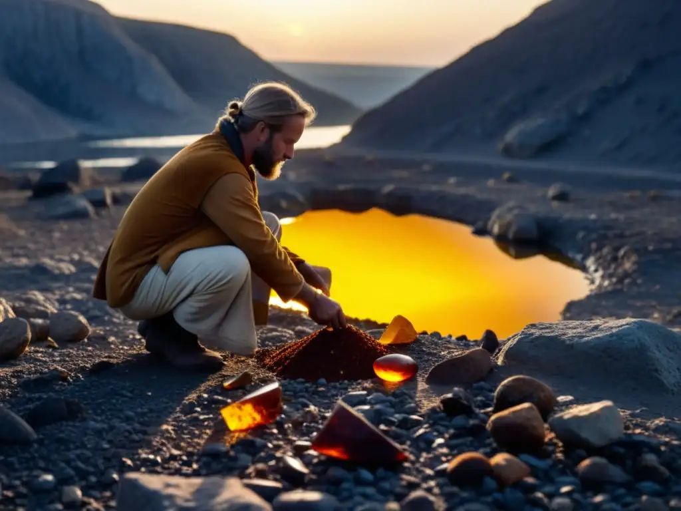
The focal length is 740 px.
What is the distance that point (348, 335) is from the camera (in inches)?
128

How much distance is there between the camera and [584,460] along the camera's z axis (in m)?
2.26

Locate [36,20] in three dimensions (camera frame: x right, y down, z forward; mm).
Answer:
(-20911, -16147, 50906)

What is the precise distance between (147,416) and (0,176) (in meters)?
13.4

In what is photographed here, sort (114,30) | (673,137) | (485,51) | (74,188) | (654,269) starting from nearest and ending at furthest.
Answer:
1. (654,269)
2. (74,188)
3. (673,137)
4. (485,51)
5. (114,30)

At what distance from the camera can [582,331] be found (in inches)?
127

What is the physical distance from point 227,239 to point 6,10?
5552 centimetres

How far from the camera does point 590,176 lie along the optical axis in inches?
637

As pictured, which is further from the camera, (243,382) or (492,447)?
(243,382)

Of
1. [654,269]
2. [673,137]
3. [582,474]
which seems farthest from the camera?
[673,137]

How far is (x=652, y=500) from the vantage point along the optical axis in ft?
6.72

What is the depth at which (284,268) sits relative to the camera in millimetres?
2965

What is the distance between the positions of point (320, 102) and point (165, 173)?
6342 centimetres

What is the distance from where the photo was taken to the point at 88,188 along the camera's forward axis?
13.1 meters

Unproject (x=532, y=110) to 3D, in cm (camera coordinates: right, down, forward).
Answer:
(652, -494, 2512)

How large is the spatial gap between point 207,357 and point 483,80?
26.8 meters

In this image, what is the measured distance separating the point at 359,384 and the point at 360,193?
11629 millimetres

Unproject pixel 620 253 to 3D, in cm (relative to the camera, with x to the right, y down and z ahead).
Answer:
(295, -2, 780)

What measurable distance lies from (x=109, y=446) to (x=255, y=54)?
73.0m

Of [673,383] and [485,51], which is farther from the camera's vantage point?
[485,51]

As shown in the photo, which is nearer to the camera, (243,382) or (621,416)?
(621,416)

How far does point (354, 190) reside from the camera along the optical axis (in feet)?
47.8

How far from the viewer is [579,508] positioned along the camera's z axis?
2072mm
